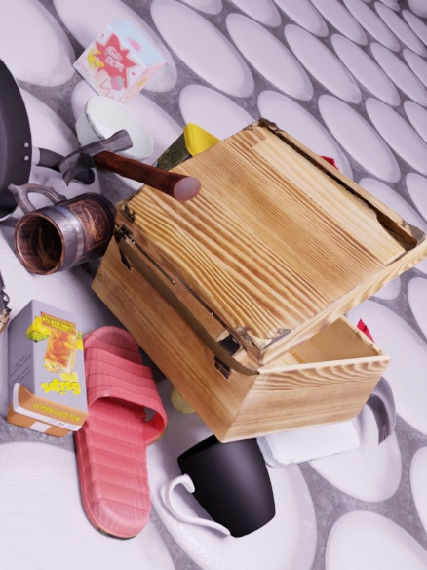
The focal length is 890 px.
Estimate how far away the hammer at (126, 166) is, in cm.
103.5
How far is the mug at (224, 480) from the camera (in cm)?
94.7
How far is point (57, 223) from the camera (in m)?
1.007
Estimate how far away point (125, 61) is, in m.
1.363
